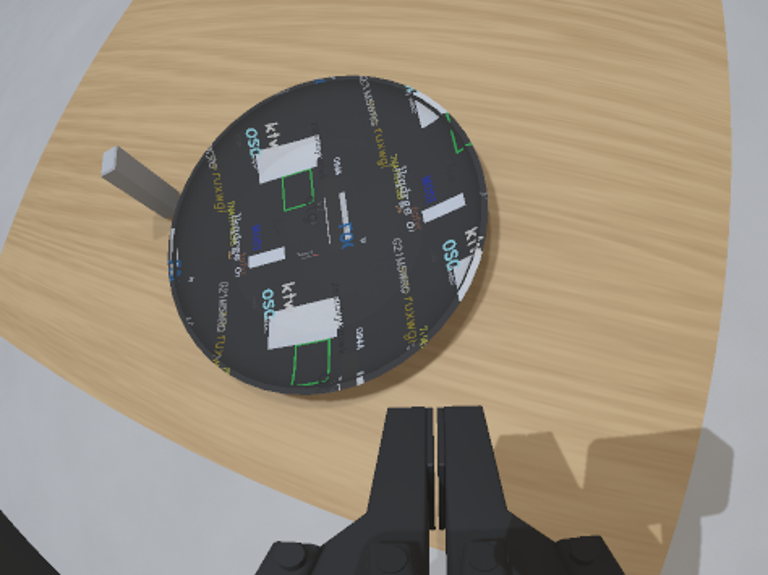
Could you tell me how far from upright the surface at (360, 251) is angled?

90°

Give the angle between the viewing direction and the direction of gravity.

21°

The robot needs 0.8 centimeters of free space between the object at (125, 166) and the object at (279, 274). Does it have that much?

yep

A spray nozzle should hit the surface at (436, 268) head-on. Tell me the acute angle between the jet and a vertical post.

25°

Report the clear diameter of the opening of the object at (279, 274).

13.5 centimeters

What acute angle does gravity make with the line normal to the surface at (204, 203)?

29°

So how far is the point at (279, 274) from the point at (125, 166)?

8.5 centimeters

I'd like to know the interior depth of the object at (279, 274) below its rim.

1.4 centimeters

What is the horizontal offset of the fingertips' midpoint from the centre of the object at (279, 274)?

10.1 centimeters

